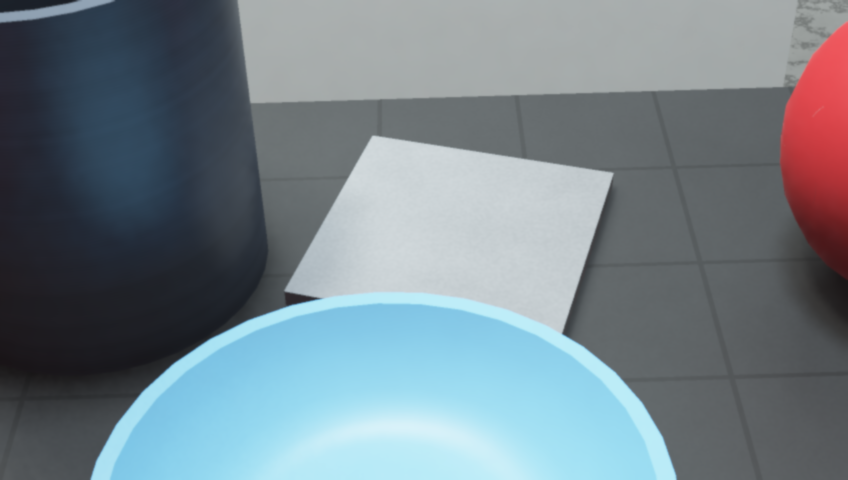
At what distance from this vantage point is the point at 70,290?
0.823ft

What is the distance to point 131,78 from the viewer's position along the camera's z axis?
22.9 cm

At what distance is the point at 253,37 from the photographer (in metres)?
0.677

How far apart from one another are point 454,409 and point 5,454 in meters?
0.083

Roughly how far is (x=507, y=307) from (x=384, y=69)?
43.2 cm

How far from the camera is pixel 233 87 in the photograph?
25.4cm

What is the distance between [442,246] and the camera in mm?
287

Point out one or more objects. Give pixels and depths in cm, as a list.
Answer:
- tile (458, 230): 29.1 cm

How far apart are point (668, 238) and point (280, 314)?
9.2 cm

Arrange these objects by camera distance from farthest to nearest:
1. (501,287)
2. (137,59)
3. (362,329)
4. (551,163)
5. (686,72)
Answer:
(686,72), (551,163), (501,287), (362,329), (137,59)

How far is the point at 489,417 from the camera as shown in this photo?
24.3cm

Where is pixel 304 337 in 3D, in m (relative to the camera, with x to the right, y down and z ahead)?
(-0.022, 0.018, 0.247)

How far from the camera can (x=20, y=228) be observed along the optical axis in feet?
0.793

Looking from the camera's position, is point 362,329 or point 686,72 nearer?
point 362,329

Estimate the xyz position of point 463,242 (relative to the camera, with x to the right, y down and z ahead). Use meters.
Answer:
(0.008, 0.001, 0.287)

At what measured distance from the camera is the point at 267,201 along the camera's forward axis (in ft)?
1.005

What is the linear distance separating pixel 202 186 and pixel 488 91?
0.458m

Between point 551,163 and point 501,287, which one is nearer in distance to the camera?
point 501,287
